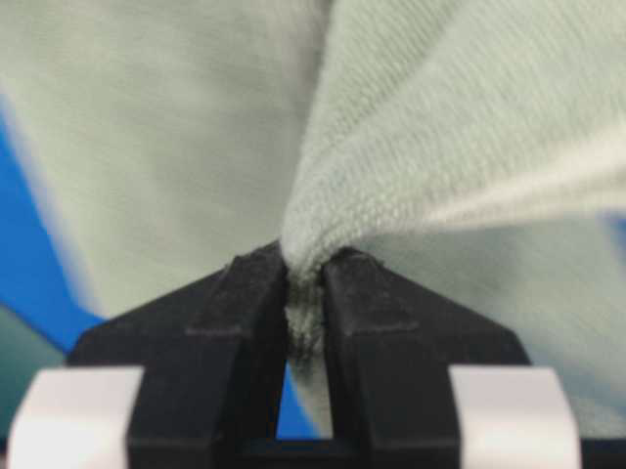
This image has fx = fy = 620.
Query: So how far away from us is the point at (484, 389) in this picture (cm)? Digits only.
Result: 9.5
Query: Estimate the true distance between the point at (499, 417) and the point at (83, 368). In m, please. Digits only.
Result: 0.063
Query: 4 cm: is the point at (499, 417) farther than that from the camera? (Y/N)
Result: Y
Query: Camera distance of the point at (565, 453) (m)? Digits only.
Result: 0.083
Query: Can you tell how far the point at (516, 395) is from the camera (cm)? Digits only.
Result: 9.1
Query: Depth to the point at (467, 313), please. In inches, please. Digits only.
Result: 4.5
